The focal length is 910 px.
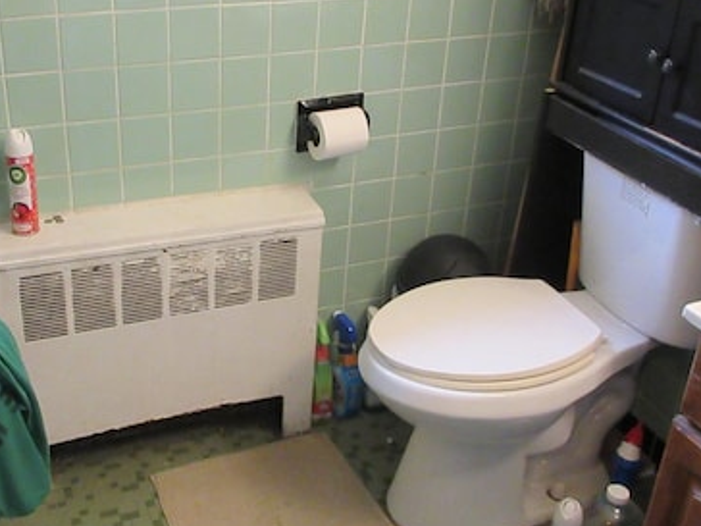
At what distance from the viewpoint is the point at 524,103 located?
2219mm

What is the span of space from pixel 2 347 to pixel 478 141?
47.8 inches

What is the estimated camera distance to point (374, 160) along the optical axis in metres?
2.12

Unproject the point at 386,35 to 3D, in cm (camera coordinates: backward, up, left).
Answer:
(-199, 49, -8)

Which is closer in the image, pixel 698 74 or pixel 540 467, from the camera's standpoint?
pixel 698 74

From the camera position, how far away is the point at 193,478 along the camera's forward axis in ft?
6.78

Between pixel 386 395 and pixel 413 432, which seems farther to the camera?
pixel 413 432

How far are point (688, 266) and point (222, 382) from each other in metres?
1.00

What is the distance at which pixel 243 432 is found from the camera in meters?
2.22

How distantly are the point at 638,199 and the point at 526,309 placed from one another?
12.2 inches

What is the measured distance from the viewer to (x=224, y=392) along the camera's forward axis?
2080 millimetres

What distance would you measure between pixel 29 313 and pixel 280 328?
0.56 m

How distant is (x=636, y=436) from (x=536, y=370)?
324mm

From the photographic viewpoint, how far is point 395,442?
2.24 m

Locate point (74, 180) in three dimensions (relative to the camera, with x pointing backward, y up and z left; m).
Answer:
(-1.84, 0.17, 0.57)

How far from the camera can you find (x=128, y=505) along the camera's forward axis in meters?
1.98

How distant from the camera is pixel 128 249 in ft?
5.91

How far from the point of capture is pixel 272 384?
212 cm

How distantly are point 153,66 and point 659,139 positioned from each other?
0.98 meters

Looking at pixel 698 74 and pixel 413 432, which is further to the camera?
pixel 413 432

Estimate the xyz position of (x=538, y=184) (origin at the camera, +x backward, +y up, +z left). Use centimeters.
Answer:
(-214, 18, -43)
